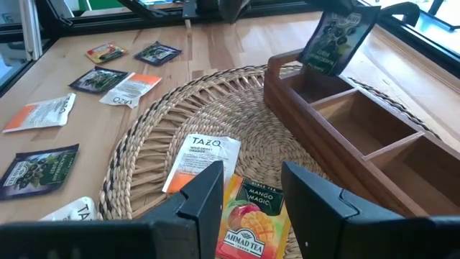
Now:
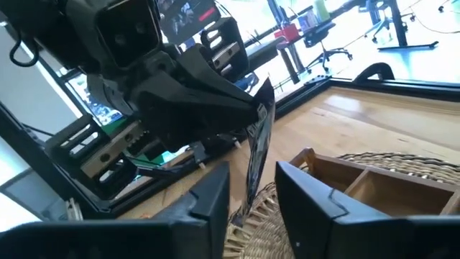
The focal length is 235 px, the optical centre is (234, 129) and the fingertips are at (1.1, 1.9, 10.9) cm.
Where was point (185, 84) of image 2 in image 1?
out of view
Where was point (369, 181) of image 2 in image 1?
[351, 99]
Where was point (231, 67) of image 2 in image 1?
out of view
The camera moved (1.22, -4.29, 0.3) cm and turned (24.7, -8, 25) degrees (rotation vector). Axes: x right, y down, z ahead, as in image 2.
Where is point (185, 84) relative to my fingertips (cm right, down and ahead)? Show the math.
In image 1: out of view, so can't triangulate
Depth by eye ≈ 17.9 cm
Right of the camera = (x − centre x) × depth ÷ focal length = (185 − 234) × 17.9 ÷ 235 = -3.7 cm
Down from the camera = (y − centre y) × depth ÷ focal length = (84 − 129) × 17.9 ÷ 235 = -3.4 cm
From the fingertips = (right, down, depth) − fingertips = (-3.7, -3.4, 17.9) − (1.1, 1.9, 10.9) = (-4.8, -5.3, 7.0) cm
Between the fingers? no
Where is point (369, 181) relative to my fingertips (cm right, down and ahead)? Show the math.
In image 1: (351, 99)
Lens distortion: small
Corrected for the turn = (351, 99) rotated by (-24.7, 8, -25) degrees = (390, 142)
Disparity in y = 142 − 181 = -39 px
Pixels from centre = 142 − 129 = 13 px
Depth = (focal length × move down − pixels from centre × move ahead) ÷ disparity = (235 × (-4.29) − 13 × 0.3) ÷ (-39) = (-1008.15 − 3.9) ÷ (-39) = -1012.05 ÷ (-39) = 25.9 cm
Right of the camera = (x − centre x) × depth ÷ focal length = (369 − 234) × 25.9 ÷ 235 = 14.9 cm
Down from the camera = (y − centre y) × depth ÷ focal length = (181 − 129) × 25.9 ÷ 235 = 5.7 cm
From the fingertips = (right, down, depth) − fingertips = (14.9, 5.7, 25.9) − (1.1, 1.9, 10.9) = (13.8, 3.8, 15.0) cm
Between the fingers? no
